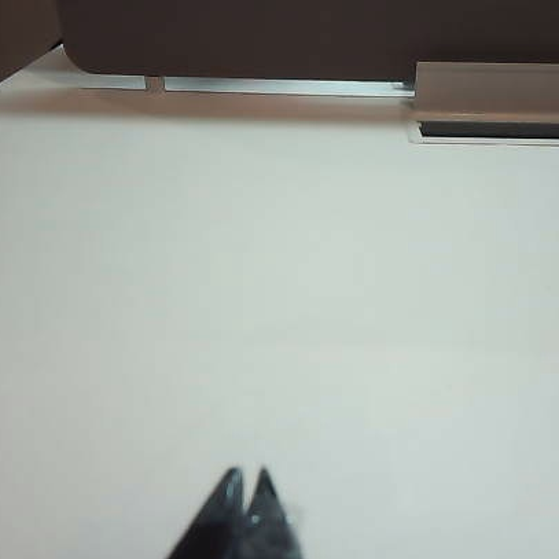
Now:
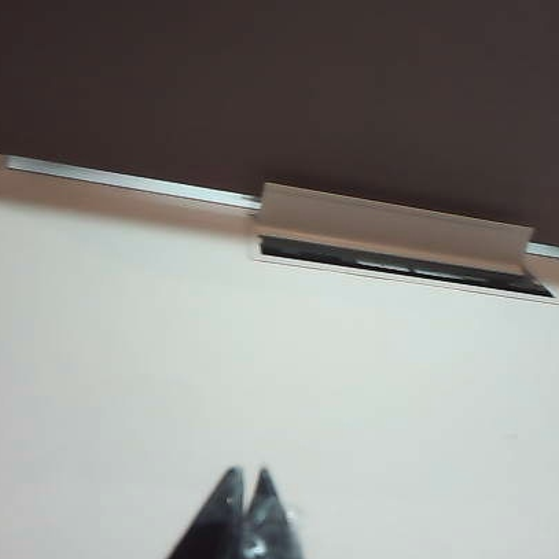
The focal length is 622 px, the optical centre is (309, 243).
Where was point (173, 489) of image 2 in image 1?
[363, 352]
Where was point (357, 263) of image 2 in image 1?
[532, 134]
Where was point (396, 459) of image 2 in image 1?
out of view
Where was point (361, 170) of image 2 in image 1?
[527, 32]
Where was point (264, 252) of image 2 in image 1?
[425, 134]
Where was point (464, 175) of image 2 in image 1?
out of view
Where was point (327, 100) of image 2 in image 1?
out of view
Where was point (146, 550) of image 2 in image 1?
[344, 406]
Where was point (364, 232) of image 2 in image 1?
[536, 103]
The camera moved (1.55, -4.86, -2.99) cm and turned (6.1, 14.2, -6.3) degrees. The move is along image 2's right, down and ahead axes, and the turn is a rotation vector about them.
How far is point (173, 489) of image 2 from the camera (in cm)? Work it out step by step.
Match in image 1: (363, 352)
Lens distortion: small
Without the rotation = (363, 352) rotated by (-6.1, -14.2, 6.3) degrees = (191, 421)
Shift in y = 421 - 489 = -68 px
Pixels from centre = 421 - 243 = 178 px
Depth = (focal length * move down - pixels from centre * move ahead) / shift = (622 * (-4.86) - 178 * (-2.99)) / (-68) = (-3022.92 - (-532.22)) / (-68) = -2490.7 / (-68) = 36.6 cm
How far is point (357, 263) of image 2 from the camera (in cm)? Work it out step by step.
Match in image 1: (532, 134)
Lens distortion: small
Without the rotation = (532, 134) rotated by (-6.1, -14.2, 6.3) degrees = (374, 221)
Shift in y = 221 - 263 = -42 px
Pixels from centre = 221 - 243 = -22 px
Depth = (focal length * move down - pixels from centre * move ahead) / shift = (622 * (-4.86) - (-22) * (-2.99)) / (-42) = (-3022.92 - 65.78) / (-42) = -3088.7 / (-42) = 73.5 cm
